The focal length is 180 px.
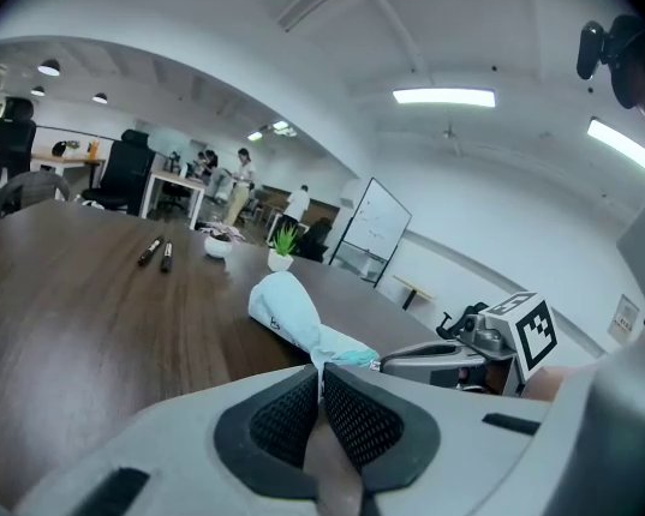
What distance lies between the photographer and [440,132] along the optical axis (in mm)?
2362

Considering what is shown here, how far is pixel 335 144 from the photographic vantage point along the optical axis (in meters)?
2.976

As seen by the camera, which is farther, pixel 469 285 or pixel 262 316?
pixel 469 285

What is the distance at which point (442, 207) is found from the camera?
8.592 ft

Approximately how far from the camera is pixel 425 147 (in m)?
2.935

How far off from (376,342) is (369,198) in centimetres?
219.6

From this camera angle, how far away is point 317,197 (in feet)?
15.508

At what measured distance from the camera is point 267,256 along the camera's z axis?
552mm

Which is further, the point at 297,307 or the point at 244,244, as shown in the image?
the point at 244,244

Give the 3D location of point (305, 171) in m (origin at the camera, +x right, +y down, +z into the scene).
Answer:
(-0.491, -2.645, 5.250)

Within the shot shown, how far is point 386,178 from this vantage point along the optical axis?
3.395 metres

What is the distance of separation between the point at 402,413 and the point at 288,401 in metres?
0.052

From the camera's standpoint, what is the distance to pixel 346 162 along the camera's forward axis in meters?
3.261

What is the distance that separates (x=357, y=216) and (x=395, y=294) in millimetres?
1523

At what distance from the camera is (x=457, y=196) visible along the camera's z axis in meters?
2.483

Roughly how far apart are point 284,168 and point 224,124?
226.5 cm

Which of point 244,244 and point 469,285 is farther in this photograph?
point 469,285

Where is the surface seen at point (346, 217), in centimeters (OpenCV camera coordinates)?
(51.0, -85.7, 381.7)

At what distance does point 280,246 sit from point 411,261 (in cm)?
288.0

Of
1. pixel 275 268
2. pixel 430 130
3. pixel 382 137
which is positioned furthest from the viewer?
pixel 382 137

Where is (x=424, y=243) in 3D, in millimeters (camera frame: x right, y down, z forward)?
(1666, -266, 2771)

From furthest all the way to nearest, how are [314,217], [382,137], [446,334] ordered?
[314,217], [382,137], [446,334]

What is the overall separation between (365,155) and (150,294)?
405.0 centimetres
